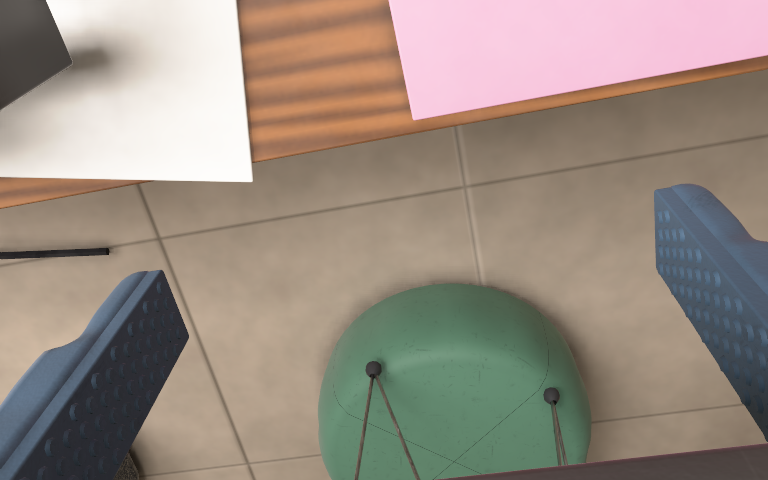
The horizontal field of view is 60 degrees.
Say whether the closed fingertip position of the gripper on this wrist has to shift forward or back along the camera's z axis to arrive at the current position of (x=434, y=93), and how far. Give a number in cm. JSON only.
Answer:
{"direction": "forward", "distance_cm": 22.8}

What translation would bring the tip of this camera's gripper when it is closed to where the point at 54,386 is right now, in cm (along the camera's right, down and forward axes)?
(-6.3, 1.9, -3.5)

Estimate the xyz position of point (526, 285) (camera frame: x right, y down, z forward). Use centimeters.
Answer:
(28.0, 8.9, 130.3)

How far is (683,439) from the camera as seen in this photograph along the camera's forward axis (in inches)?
57.45

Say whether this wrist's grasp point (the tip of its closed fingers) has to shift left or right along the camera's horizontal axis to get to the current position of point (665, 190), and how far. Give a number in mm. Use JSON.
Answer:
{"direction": "right", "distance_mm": 54}

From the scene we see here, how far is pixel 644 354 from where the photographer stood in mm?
1363

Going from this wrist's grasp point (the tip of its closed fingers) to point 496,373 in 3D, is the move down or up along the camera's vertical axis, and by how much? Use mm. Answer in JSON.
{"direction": "down", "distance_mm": 222}

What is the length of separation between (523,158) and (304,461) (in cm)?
86.8

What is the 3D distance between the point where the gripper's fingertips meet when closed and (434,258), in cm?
113.7

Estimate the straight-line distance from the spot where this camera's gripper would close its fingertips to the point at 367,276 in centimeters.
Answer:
116.0

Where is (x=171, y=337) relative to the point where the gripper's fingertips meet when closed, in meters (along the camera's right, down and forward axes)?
(-0.054, 0.016, 0.000)

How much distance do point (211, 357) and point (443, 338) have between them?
0.550 metres

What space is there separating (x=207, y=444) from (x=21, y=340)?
0.464 metres

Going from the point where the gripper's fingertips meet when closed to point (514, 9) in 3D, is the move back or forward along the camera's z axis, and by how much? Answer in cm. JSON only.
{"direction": "forward", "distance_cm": 19.8}

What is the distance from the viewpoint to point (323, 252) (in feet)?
4.234

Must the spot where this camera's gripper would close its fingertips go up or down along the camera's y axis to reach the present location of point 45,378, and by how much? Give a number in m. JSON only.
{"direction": "down", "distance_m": 0.019}

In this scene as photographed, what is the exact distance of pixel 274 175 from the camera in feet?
4.011

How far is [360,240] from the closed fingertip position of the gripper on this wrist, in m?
1.124

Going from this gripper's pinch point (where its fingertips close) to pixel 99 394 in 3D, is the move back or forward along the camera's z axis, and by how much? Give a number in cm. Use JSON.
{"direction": "back", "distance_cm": 3.0}

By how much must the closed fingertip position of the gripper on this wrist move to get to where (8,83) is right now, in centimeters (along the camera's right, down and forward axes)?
(-16.9, -7.5, 13.8)
